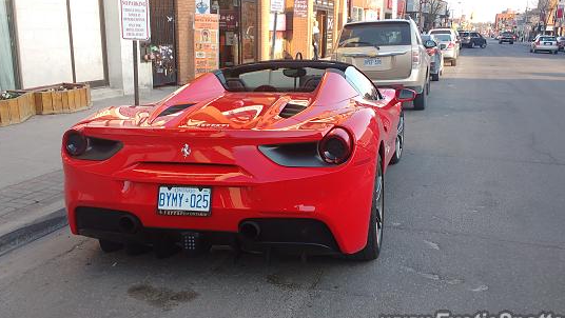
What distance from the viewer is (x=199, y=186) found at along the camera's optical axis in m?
3.24

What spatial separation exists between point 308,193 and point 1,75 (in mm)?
8684

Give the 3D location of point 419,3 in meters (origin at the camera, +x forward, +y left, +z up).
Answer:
(57.91, -14.42, 16.41)

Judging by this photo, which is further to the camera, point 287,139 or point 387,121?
point 387,121

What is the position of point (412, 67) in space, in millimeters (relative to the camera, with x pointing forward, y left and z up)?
(10976, -2607, 1825)

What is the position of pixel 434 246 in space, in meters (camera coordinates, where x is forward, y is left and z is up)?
(4.29, -1.20, -0.69)

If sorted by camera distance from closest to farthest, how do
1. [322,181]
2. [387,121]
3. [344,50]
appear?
[322,181] → [387,121] → [344,50]

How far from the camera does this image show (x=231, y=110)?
151 inches

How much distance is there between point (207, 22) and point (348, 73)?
10577 millimetres

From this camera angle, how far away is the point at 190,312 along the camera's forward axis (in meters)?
3.30

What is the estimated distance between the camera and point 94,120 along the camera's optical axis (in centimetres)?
373

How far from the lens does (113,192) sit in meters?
3.38

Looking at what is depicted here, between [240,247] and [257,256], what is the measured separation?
0.70m

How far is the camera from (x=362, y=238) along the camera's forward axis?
351 cm

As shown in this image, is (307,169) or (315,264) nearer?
(307,169)

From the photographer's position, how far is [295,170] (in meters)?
3.18

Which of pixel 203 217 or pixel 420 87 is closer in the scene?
pixel 203 217

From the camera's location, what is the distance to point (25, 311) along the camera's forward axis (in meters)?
3.37

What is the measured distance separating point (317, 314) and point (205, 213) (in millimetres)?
895

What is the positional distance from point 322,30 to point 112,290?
87.9 ft

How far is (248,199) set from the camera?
10.5 ft

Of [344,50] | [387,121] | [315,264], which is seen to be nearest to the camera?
[315,264]

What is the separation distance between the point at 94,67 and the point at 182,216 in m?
9.82
